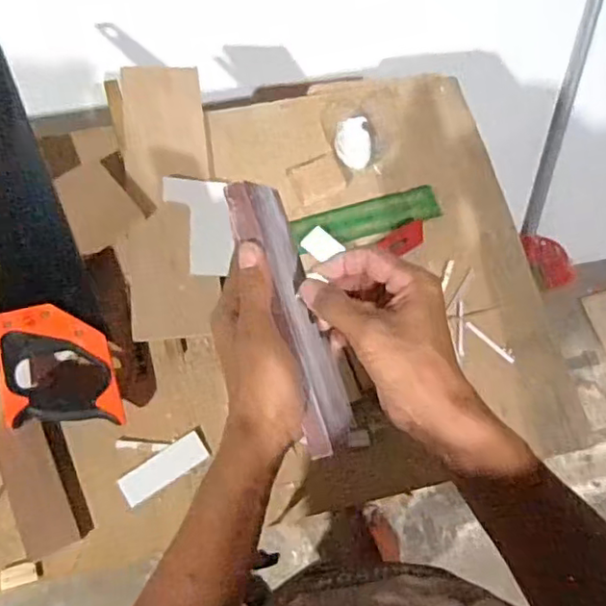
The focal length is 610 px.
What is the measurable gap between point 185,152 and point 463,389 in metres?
0.52

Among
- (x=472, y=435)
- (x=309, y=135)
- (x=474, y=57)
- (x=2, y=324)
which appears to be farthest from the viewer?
(x=474, y=57)

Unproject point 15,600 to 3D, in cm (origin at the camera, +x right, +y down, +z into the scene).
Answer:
(-58.2, 60.3, 123.3)

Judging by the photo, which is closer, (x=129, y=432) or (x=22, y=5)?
(x=129, y=432)

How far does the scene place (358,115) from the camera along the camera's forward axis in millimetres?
811

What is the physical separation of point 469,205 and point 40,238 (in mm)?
523

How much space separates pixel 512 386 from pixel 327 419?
1.234 ft

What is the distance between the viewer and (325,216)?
752 mm

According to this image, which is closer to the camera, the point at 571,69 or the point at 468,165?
the point at 468,165

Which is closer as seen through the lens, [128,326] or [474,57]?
[128,326]

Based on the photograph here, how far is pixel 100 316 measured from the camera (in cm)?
66.9

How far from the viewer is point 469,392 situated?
374mm

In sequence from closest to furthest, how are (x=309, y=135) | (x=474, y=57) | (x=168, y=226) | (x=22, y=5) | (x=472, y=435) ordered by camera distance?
(x=472, y=435) → (x=168, y=226) → (x=309, y=135) → (x=22, y=5) → (x=474, y=57)

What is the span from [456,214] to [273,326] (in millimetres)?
471

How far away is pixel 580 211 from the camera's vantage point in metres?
1.72

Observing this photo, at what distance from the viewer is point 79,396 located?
0.65 metres

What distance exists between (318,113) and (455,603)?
24.46 inches

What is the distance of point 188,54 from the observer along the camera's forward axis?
1.08m

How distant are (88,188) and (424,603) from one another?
22.29 inches

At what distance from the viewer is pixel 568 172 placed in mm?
1701

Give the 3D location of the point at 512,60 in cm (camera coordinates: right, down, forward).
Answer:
(43.0, -49.9, 125.9)

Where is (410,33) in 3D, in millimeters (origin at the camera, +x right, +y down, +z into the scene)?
(217, -547, 1242)

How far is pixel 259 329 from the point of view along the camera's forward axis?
373 mm
